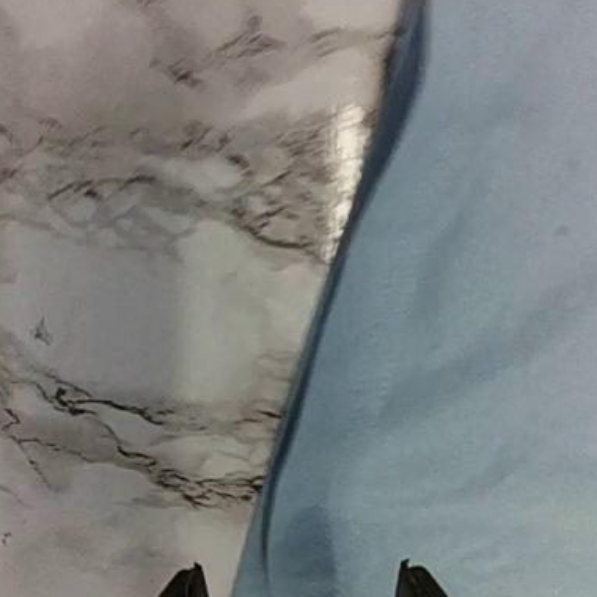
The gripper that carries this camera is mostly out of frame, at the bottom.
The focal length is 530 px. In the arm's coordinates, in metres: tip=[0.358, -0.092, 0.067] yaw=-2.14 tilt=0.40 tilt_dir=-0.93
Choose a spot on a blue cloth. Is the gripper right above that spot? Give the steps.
Blue cloth: pixel (541, 402)
Going straight down, the gripper lands at: (275, 496)
Gap right in the image ≈ 0.083 m
Gap up in the image ≈ 0.022 m
Image right, in the arm's axes = (cos(yaw), sin(yaw)) = (cos(-2.14), sin(-2.14)) = (-0.539, -0.842)
Image up, in the arm's axes = (-sin(yaw), cos(yaw)) = (0.842, -0.539)
Move = gap right * image right + gap up * image up = 0.083 * (-0.539, -0.842) + 0.022 * (0.842, -0.539) = (-0.026, -0.082) m
Goal = tip + move = (0.358, -0.092) + (-0.026, -0.082) = (0.332, -0.174) m
Length of the move = sqrt((-0.026)^2 + (-0.082)^2) = 0.086 m
Lined up (within 0.02 m)? 0.086 >= 0.02, so no
